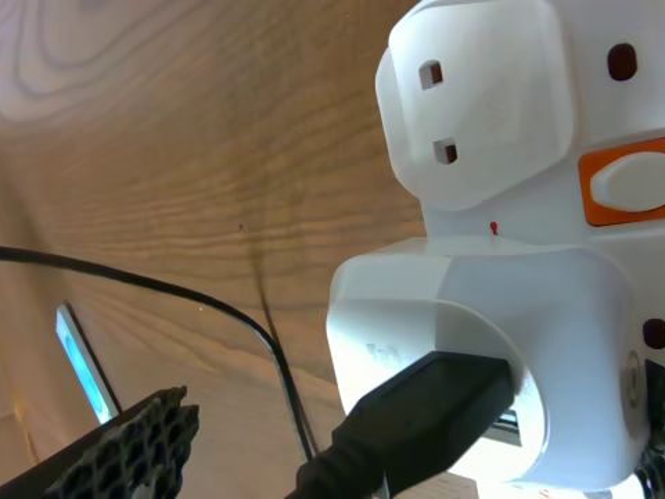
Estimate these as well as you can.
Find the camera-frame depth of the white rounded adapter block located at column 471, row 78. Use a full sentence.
In this image, the depth of the white rounded adapter block located at column 471, row 78 is roughly 101 mm.
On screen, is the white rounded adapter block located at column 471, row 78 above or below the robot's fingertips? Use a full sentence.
The white rounded adapter block located at column 471, row 78 appears above the robot's fingertips in the photo.
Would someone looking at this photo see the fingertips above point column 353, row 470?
Yes.
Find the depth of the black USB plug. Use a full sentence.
In this image, the depth of the black USB plug is roughly 60 mm.
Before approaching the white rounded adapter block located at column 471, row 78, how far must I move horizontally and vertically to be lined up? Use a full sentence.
To face the white rounded adapter block located at column 471, row 78 head-on, the hand should translate 18 mm to the right and 64 mm up.
